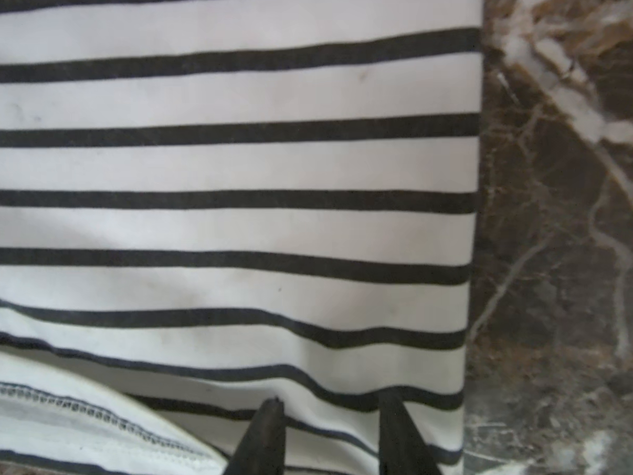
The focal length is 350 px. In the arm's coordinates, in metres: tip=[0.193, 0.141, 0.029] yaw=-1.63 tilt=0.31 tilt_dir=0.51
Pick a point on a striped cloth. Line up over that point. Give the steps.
Striped cloth: at (155, 104)
Spot straight below the gripper: (338, 371)
Offset right in the image ≈ -0.051 m
Offset up in the image ≈ 0.076 m
Image right, in the arm's axes = (cos(yaw), sin(yaw)) = (cos(-1.63), sin(-1.63)) = (-0.059, -0.998)
Image up, in the arm's axes = (-sin(yaw), cos(yaw)) = (0.998, -0.059)
Move = offset right * image right + offset up * image up = -0.051 * (-0.059, -0.998) + 0.076 * (0.998, -0.059) = (0.079, 0.046) m
Target = tip + move = (0.193, 0.141) + (0.079, 0.046) = (0.272, 0.187) m
Length of the move = sqrt(0.079^2 + 0.046^2) = 0.091 m
Already lined up (within 0.02 m)? 0.091 >= 0.02, so no
